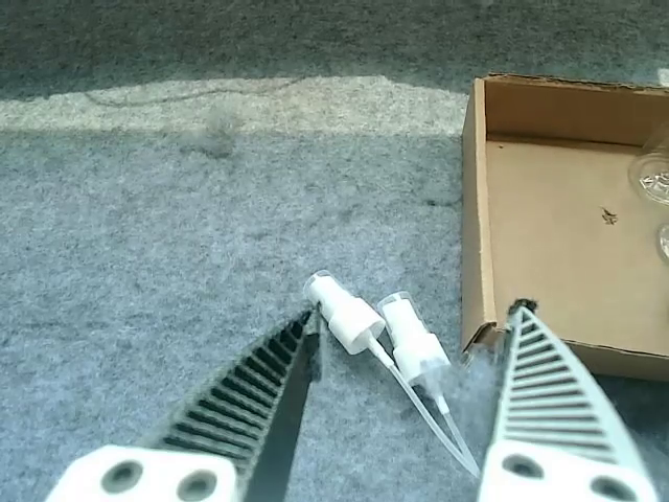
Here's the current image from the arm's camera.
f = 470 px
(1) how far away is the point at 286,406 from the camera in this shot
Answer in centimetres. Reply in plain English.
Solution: The point at 286,406 has a depth from the camera of 10.0 centimetres.
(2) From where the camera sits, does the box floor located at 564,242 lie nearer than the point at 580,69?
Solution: yes
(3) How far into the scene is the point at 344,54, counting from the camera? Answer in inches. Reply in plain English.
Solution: The depth of the point at 344,54 is 13.5 inches.
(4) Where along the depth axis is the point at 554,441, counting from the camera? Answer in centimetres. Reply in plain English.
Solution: From the viewpoint of this photo, the point at 554,441 is 8.0 centimetres away.
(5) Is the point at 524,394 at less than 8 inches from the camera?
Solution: yes
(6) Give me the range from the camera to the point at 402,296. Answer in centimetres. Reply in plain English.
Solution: The point at 402,296 is at a depth of 24.7 centimetres.
